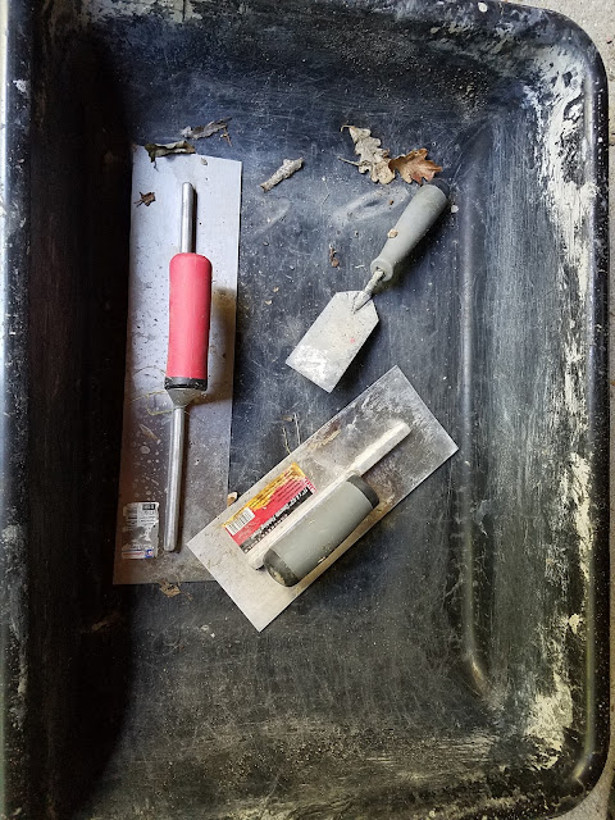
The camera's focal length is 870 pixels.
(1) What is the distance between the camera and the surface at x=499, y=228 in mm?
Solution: Looks like 875 millimetres.
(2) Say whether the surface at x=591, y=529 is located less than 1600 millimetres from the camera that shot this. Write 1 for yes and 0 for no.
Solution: 1
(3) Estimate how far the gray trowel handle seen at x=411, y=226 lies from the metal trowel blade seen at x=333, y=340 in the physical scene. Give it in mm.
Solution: My estimate is 134 millimetres.
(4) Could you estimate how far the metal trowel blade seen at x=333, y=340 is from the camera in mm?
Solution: Depth: 863 millimetres.
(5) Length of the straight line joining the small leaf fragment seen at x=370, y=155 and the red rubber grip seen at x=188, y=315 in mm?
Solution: I get 263 millimetres.
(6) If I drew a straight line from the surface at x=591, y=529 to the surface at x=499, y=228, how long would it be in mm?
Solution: About 313 millimetres apart.
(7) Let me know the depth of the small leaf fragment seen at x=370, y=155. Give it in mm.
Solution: I'd say 880 millimetres.
